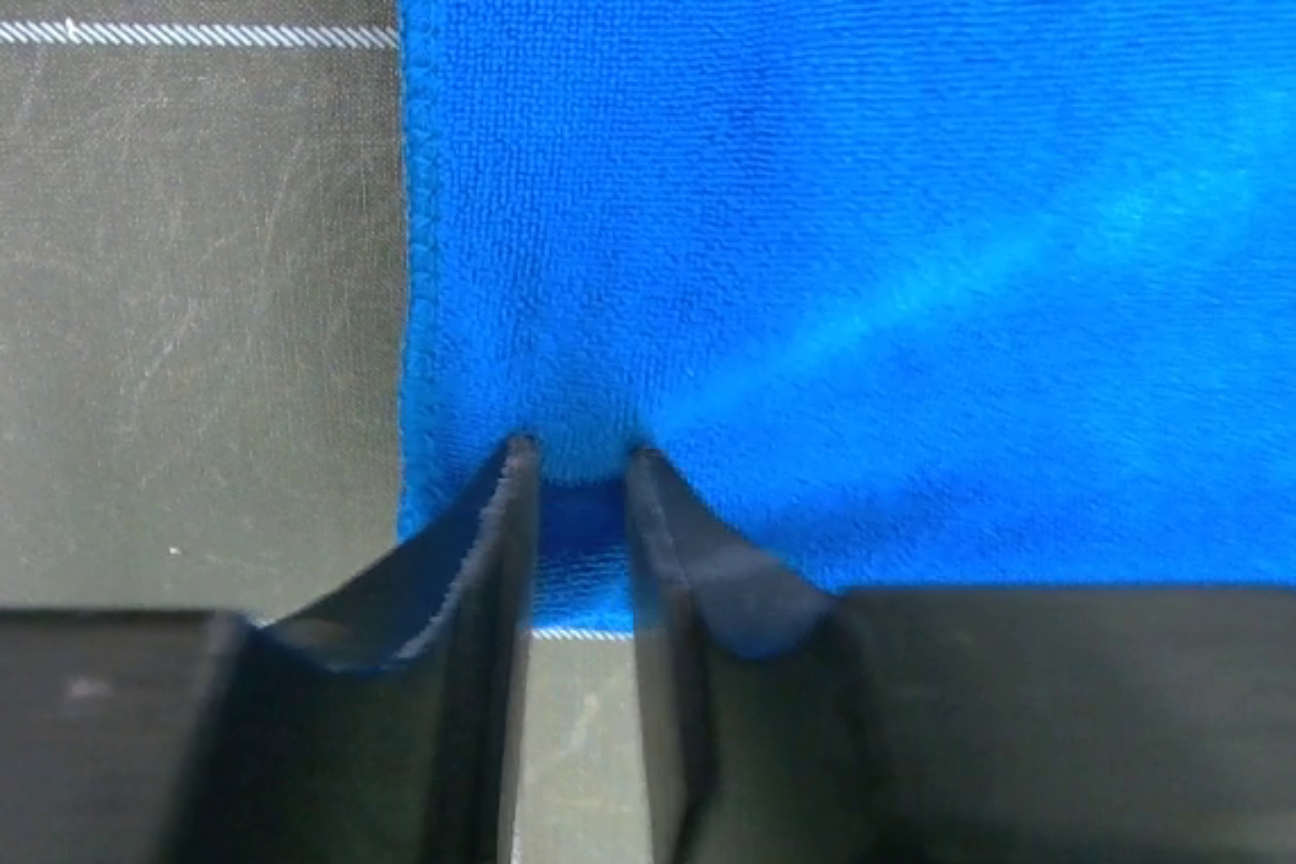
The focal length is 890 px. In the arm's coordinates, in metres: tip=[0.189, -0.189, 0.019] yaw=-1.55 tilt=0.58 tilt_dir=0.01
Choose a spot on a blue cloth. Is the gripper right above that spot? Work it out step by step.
Blue cloth: pixel (865, 155)
Going straight down, the gripper lands at: (579, 472)
Offset right in the image ~ 0.044 m
Offset up in the image ~ 0.052 m
Image right, in the arm's axes = (cos(yaw), sin(yaw)) = (cos(-1.55), sin(-1.55)) = (0.021, -1.000)
Image up, in the arm's axes = (-sin(yaw), cos(yaw)) = (1.000, 0.021)
Move = offset right * image right + offset up * image up = 0.044 * (0.021, -1.000) + 0.052 * (1.000, 0.021) = (0.053, -0.043) m
Target = tip + move = (0.189, -0.189) + (0.053, -0.043) = (0.242, -0.232) m
Length of the move = sqrt(0.053**2 + (-0.043)**2) = 0.068 m
Lined up (within 0.02 m)? 0.068 >= 0.02, so no
